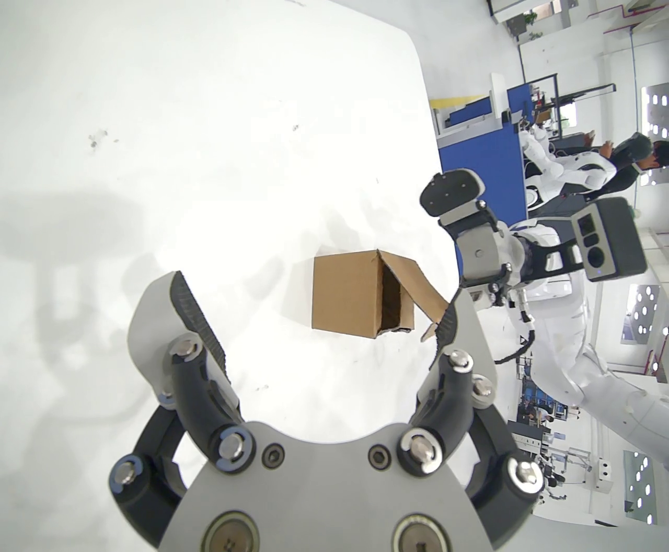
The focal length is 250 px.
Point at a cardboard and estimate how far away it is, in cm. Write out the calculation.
Position in the image: (366, 294)
Endpoints: (379, 334), (381, 251)
Apparent size = √((381 − 379)² + (334 − 251)²) = 83 px
True size ≈ 7.9 cm
Depth = focal length × true size / apparent size = 250 × 7.9 / 83 = 23.8 cm
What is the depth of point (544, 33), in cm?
438.0
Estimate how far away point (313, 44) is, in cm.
27.1
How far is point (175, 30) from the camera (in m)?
0.168
